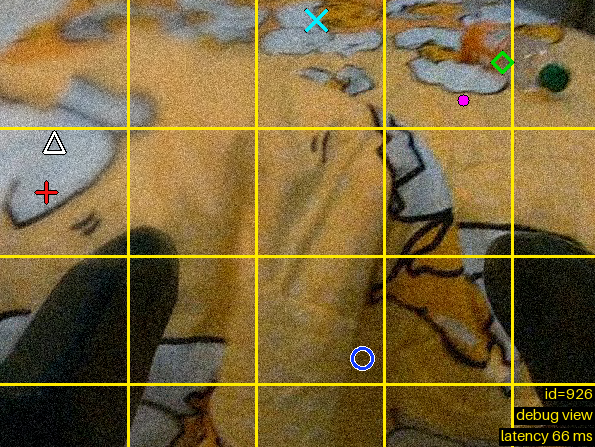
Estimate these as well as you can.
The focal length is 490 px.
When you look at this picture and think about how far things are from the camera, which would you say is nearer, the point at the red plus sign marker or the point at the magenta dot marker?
point at the red plus sign marker

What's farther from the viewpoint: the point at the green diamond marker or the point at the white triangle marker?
point at the green diamond marker

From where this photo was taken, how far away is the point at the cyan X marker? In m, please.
0.696

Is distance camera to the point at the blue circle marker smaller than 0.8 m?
yes

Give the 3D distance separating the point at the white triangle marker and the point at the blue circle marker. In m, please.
0.296

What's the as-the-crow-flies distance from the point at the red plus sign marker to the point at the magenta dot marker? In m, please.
0.383

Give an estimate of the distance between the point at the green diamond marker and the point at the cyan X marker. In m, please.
0.292

